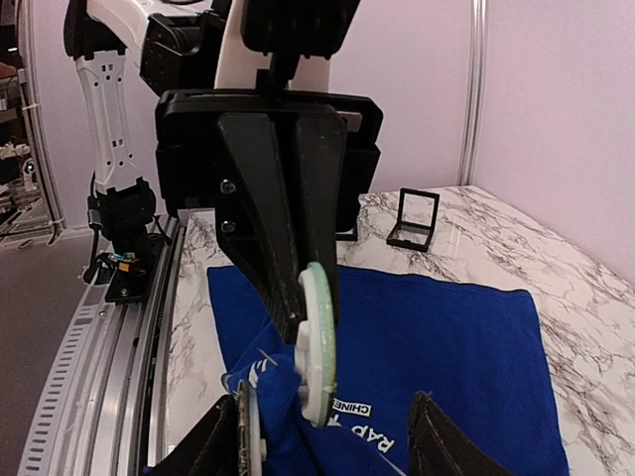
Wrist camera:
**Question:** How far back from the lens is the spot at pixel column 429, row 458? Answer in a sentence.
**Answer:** That's 7.2cm.

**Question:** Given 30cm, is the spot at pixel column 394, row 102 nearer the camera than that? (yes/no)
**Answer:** No

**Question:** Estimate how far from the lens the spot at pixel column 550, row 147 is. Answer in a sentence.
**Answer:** It's 57.0cm away.

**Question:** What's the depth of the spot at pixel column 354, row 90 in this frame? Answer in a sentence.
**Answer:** The camera is 68.1cm from the spot at pixel column 354, row 90.

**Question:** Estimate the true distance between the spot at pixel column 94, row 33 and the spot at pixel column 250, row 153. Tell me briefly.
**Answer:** Around 39.3cm.

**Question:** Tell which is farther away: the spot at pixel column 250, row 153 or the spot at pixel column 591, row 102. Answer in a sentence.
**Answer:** The spot at pixel column 591, row 102 is more distant.

